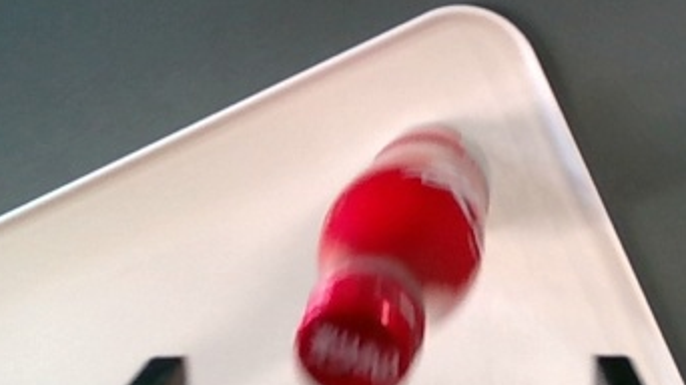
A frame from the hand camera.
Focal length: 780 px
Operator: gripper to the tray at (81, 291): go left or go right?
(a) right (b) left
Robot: b
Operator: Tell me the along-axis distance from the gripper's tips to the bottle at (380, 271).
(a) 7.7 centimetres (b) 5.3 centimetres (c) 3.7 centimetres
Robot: b
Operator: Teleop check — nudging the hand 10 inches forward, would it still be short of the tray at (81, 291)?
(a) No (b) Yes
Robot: a
